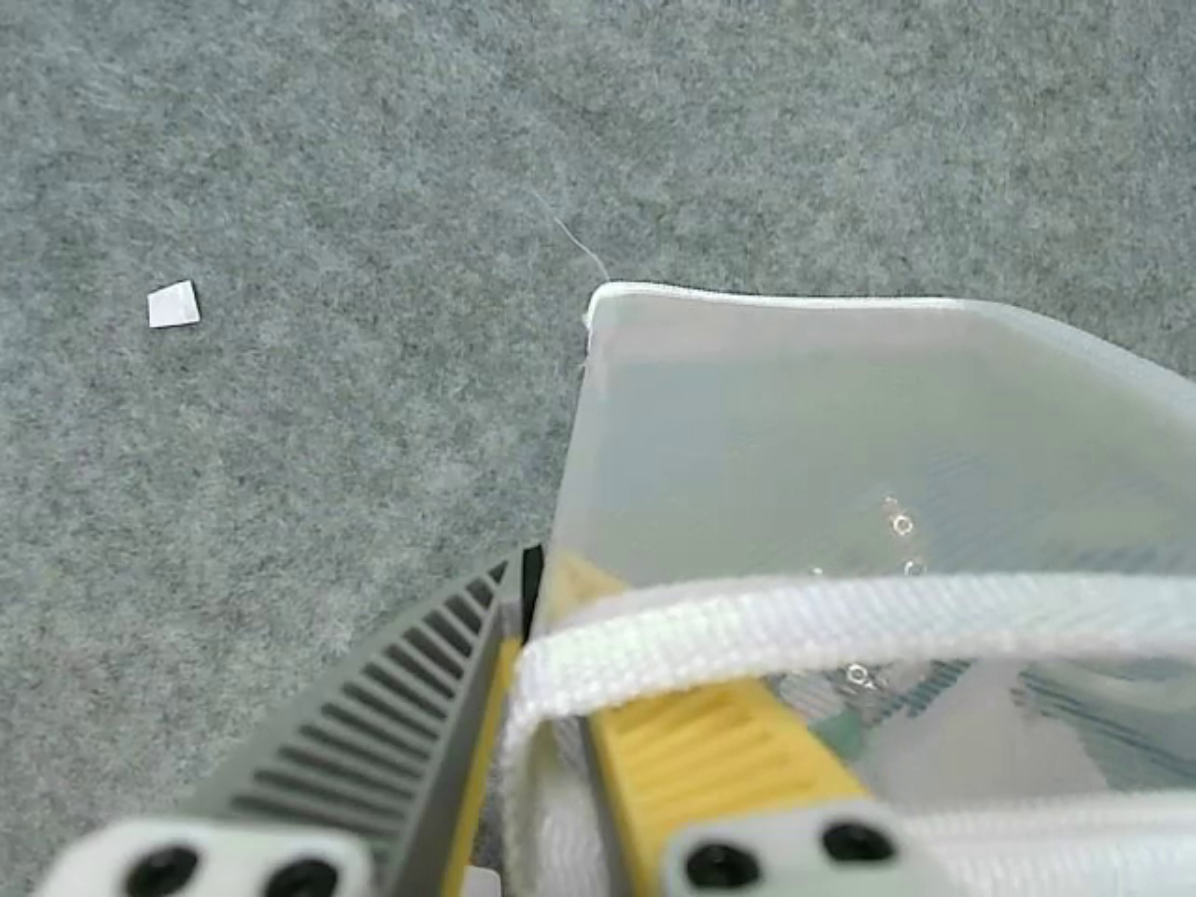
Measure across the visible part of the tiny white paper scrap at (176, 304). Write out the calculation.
Physical size ≈ 1.4 cm
Opposite edges: (148, 308), (196, 302)
Size in the image = √((196 − 148)² + (308 − 302)²) = 48 px
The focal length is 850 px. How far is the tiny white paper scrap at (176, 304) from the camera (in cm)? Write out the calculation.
Depth = focal length × physical size ÷ size in the image = 850 × 1.4 ÷ 48 = 24.8 cm
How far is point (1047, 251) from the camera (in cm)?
29.3
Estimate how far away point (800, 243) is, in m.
0.28
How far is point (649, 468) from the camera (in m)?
0.20
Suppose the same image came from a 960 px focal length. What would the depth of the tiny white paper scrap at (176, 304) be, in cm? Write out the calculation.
Depth = focal length × physical size ÷ size in the image = 960 × 1.4 ÷ 48 = 28.0 cm
